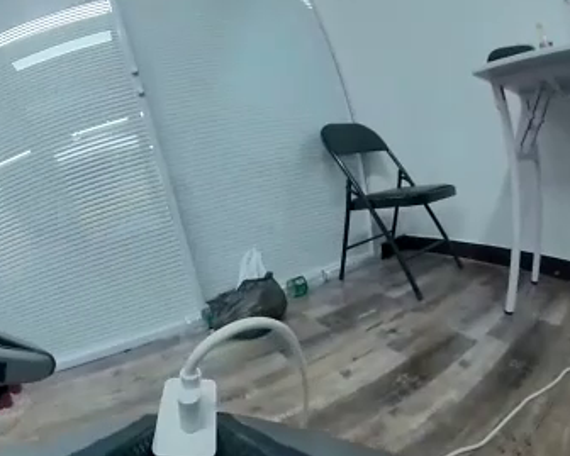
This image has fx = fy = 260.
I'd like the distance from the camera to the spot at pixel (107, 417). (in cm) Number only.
50.0
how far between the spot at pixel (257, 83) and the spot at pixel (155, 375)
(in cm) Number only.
140.8
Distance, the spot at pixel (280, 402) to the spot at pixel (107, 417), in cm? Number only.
54.0
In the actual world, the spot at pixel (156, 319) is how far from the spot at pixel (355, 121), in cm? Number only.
154.9
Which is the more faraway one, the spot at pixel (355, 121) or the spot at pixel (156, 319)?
spot at pixel (355, 121)
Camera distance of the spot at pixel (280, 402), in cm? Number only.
58.7
